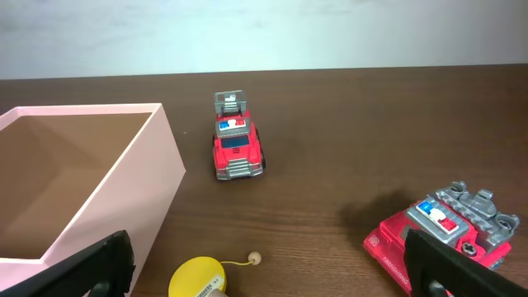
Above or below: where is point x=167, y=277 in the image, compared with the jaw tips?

below

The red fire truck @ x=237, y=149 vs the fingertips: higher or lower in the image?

higher

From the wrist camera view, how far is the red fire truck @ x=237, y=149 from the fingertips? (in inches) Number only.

9

